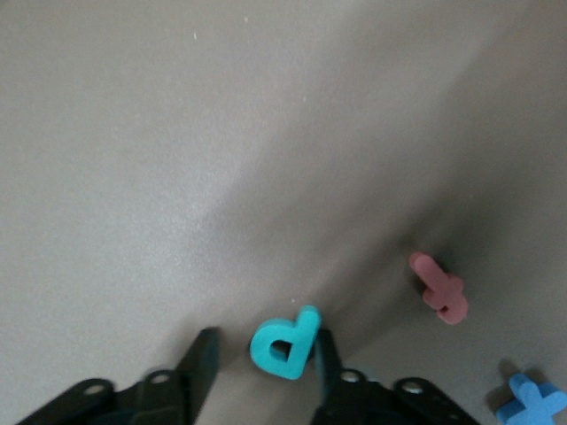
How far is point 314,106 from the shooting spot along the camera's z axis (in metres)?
0.154

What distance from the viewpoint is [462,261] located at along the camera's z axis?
6.16 inches

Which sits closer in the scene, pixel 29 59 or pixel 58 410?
pixel 58 410

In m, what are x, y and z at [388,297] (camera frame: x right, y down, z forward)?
(0.047, 0.037, 0.157)

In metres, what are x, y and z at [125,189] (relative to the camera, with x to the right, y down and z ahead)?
(-0.073, -0.012, 0.155)

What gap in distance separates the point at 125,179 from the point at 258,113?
0.220 ft

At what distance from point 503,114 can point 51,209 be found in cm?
21.0

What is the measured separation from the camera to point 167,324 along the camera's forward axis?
0.156m

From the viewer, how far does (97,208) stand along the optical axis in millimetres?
155

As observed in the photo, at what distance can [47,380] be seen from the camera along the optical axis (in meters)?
0.157

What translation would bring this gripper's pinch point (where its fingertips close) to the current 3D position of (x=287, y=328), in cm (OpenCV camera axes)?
(1.1, -1.3, -1.5)

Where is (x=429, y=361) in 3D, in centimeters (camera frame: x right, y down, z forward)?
(6.6, 6.7, 15.7)

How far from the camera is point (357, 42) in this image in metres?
0.154

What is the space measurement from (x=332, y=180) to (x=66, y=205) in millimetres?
122

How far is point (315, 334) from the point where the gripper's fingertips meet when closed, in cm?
3.0

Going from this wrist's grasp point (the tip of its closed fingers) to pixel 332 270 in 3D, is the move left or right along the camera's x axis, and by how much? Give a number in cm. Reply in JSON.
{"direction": "right", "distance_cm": 3.1}

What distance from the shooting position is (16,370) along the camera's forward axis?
15.6cm

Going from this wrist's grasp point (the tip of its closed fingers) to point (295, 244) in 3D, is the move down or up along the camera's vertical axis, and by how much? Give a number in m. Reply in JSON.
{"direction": "up", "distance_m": 0.049}

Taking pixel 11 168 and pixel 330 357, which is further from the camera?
pixel 11 168

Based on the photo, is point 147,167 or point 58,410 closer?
point 58,410

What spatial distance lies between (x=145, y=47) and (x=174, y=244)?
0.295ft

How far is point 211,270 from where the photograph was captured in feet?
0.512

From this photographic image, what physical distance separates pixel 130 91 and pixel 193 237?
7.2 centimetres

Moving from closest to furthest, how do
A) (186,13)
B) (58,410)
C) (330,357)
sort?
(58,410)
(330,357)
(186,13)

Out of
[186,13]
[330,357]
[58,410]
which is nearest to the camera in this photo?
[58,410]

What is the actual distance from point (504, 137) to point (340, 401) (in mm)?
135

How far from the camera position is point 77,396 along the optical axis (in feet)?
0.337
